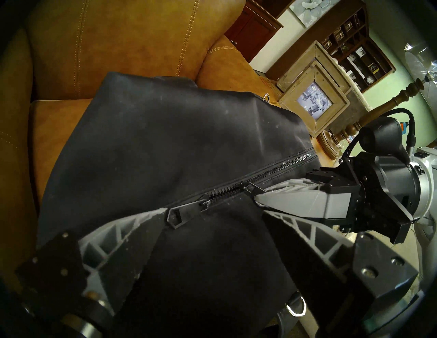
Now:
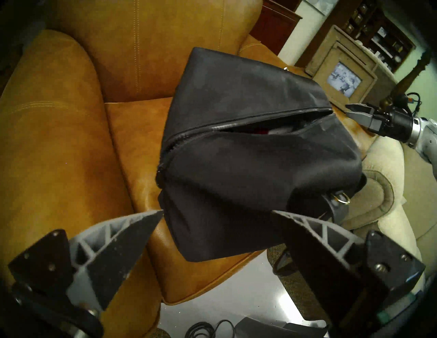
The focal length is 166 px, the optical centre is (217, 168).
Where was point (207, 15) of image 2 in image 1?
[175, 6]
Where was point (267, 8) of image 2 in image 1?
[249, 9]
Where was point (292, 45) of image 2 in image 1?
[266, 53]
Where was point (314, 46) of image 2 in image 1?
[288, 57]
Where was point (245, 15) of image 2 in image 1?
[222, 13]
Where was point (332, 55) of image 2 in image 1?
[308, 74]
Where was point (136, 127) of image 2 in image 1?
[61, 140]
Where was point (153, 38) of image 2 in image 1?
[102, 26]
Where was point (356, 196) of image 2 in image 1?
hidden
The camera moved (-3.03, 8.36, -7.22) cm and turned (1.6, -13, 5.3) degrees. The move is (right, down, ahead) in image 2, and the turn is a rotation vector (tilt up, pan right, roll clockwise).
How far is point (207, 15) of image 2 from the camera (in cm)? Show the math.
Same point in image 1: (175, 6)
Lens distortion: too large to triangulate
Estimated depth ~ 45.4 cm
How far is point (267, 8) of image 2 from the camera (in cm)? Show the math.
Same point in image 1: (249, 9)
Lens distortion: too large to triangulate
Estimated depth ~ 118.6 cm
